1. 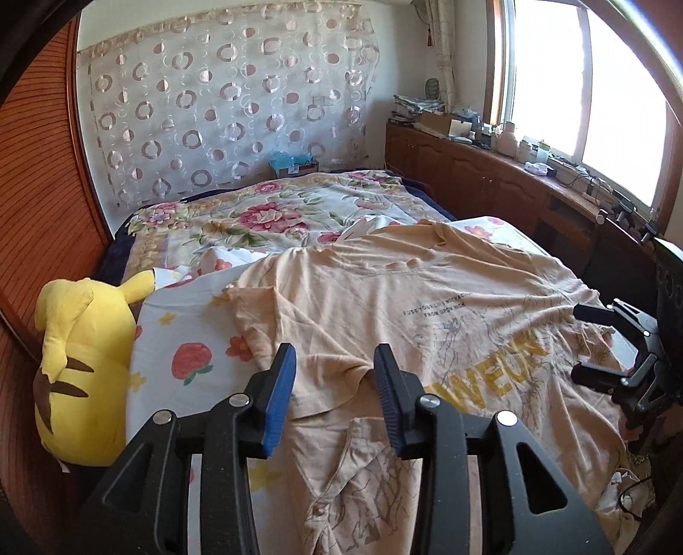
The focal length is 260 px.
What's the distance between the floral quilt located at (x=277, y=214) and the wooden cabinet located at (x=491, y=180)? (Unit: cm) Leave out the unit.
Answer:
118.3
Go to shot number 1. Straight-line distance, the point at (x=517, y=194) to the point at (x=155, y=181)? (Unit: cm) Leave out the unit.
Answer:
231.2
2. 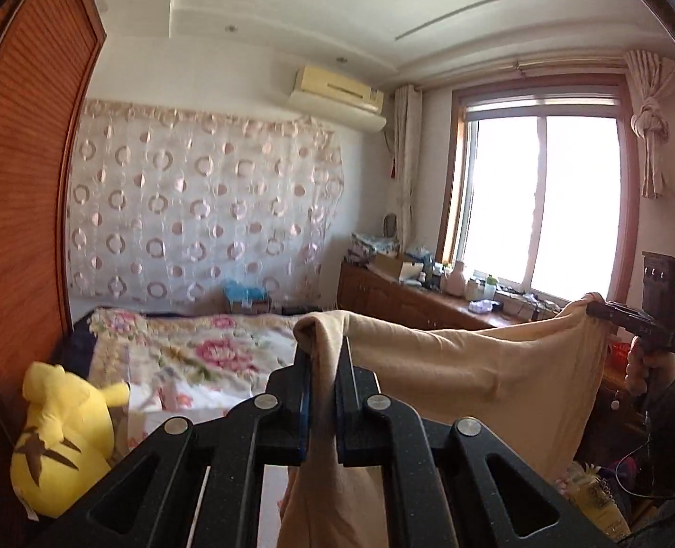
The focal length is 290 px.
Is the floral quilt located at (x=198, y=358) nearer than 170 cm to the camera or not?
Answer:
Yes
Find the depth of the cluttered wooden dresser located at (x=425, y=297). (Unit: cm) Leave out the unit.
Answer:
178.5
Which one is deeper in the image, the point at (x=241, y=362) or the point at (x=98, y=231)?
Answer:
point at (x=98, y=231)
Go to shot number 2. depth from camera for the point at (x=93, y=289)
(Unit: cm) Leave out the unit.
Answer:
156.4
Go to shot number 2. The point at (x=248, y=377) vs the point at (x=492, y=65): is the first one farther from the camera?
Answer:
No
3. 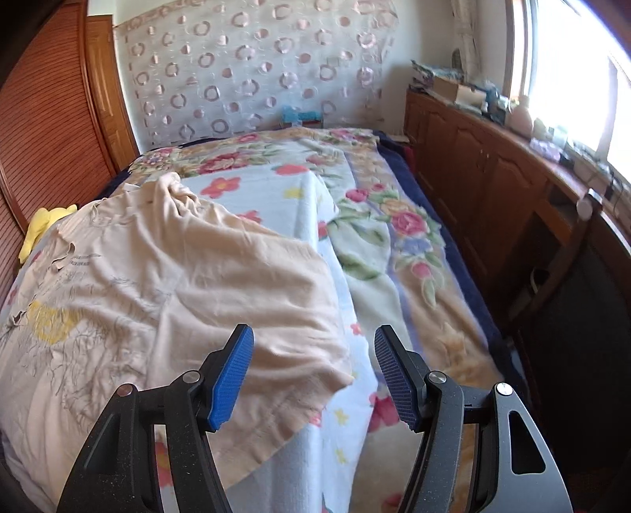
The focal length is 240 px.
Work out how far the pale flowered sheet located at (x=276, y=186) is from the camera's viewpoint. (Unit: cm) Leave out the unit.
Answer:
26.4
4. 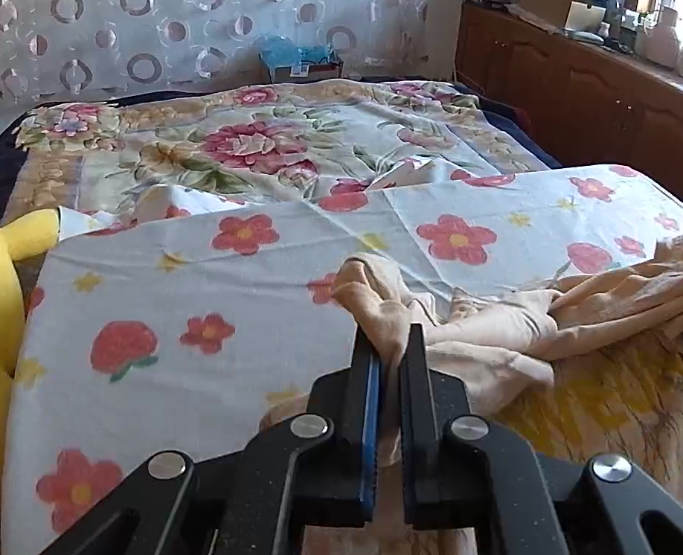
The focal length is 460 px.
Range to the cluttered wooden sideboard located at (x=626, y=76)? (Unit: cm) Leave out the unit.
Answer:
121.9
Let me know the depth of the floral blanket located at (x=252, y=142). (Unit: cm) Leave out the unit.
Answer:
106.1
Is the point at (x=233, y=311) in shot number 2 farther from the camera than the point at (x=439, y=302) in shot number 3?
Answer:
Yes
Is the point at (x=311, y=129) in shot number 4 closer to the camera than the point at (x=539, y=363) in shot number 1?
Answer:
No
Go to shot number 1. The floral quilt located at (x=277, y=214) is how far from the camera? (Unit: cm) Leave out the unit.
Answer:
101.3
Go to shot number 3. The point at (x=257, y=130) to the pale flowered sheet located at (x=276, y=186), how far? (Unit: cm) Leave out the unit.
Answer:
184.4
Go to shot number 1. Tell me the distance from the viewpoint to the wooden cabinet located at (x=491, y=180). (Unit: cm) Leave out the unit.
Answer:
122.1
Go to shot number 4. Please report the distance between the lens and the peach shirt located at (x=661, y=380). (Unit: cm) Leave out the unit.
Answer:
24.4
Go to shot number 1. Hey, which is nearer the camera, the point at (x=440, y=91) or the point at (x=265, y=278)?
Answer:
point at (x=265, y=278)
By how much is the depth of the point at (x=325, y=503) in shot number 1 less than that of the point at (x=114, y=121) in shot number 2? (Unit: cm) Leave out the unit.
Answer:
123.9
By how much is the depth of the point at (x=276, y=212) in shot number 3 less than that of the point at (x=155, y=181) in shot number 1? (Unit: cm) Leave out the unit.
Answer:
125.2
